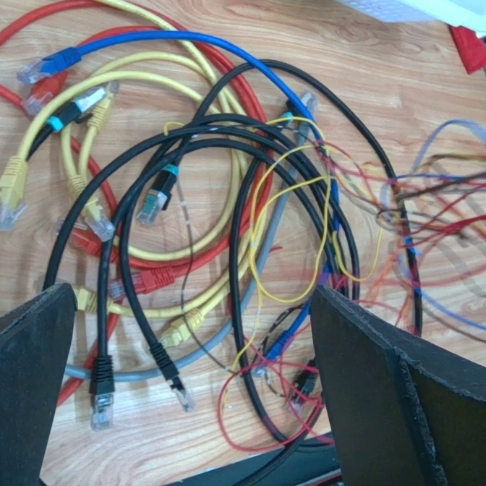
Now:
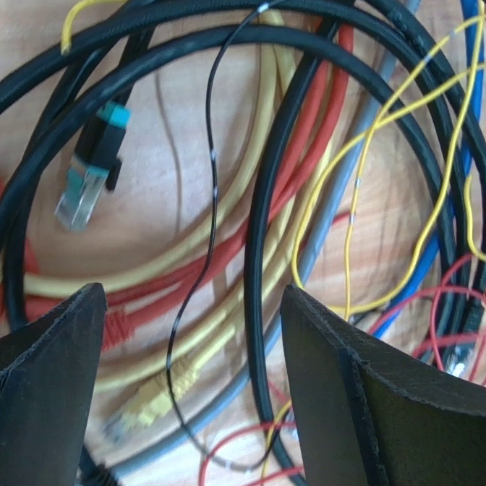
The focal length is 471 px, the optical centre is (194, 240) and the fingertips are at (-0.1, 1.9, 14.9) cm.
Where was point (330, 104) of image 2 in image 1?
[266, 185]
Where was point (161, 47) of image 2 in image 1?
[196, 142]
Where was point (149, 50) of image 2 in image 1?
[191, 143]
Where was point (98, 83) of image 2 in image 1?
[170, 153]
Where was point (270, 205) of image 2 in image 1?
[240, 229]
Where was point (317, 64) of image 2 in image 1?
[259, 163]
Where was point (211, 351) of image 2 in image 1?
[208, 307]
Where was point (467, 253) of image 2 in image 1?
[345, 275]
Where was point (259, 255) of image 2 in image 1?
[235, 254]
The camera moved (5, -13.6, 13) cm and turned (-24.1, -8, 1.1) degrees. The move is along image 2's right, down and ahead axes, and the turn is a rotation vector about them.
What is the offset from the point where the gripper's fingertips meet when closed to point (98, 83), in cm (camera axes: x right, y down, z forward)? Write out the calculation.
In image 1: (170, 153)
Lens distortion: small
Corrected for the turn = (170, 153) rotated by (24.1, 8, -1.1) degrees = (235, -85)
Shift in y = -85 − 83 = -168 px
Pixels from centre = -85 − 240 = -325 px
Depth = (focal length × move down − pixels from centre × move ahead) ÷ shift = (471 × (-13.6) − (-325) × 13) ÷ (-168) = (-6405.6 − (-4225)) ÷ (-168) = -2180.6 ÷ (-168) = 13.0 cm
Right of the camera = (x − centre x) × depth ÷ focal length = (98 − 194) × 13.0 ÷ 471 = -2.6 cm
Down from the camera = (y − centre y) × depth ÷ focal length = (83 − 240) × 13.0 ÷ 471 = -4.3 cm
Offset = (right, down, depth) − fingertips = (-2.6, -4.3, 13.0) − (-0.1, 1.9, 14.9) = (-2.5, -6.2, -1.9) cm
Would the fingertips close on that exact spot? no
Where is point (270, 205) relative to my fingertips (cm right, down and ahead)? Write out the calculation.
In image 1: (240, 229)
Lens distortion: small
Corrected for the turn = (240, 229) rotated by (24.1, 8, -1.1) degrees = (315, 11)
Shift in y = 11 − 205 = -194 px
Pixels from centre = 11 − 240 = -229 px
Depth = (focal length × move down − pixels from centre × move ahead) ÷ shift = (471 × (-13.6) − (-229) × 13) ÷ (-194) = (-6405.6 − (-2977)) ÷ (-194) = -3428.6 ÷ (-194) = 17.7 cm
Right of the camera = (x − centre x) × depth ÷ focal length = (270 − 194) × 17.7 ÷ 471 = 2.9 cm
Down from the camera = (y − centre y) × depth ÷ focal length = (205 − 240) × 17.7 ÷ 471 = -1.3 cm
Offset = (right, down, depth) − fingertips = (2.9, -1.3, 17.7) − (-0.1, 1.9, 14.9) = (3.0, -3.2, 2.8) cm
Would the fingertips close on that exact spot? no
